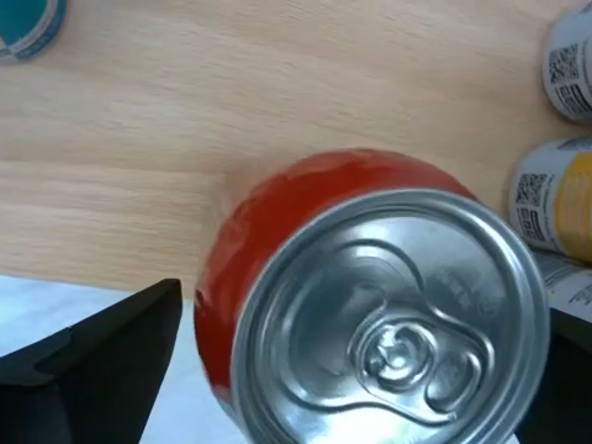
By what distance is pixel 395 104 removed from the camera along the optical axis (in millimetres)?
183

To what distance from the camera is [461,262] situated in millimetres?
68

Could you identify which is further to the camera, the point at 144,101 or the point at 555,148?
the point at 555,148

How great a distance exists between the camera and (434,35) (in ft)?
0.594

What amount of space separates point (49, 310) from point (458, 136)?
0.741 ft

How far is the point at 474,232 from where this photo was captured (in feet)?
0.220

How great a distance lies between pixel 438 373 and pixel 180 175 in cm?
13.0

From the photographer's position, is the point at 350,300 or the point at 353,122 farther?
the point at 353,122

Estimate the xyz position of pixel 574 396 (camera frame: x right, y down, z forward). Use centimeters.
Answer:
(4.9, 3.1, 7.1)

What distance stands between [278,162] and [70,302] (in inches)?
5.34

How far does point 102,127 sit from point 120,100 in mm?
13

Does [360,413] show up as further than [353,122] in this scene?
No

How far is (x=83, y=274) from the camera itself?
161 mm

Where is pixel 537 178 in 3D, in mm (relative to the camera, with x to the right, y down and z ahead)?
(109, -20, 183)

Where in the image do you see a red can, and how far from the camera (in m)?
[378,322], 0.068 m

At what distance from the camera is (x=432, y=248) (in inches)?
2.66

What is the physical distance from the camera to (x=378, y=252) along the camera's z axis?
0.220 ft

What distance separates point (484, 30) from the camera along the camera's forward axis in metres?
0.185
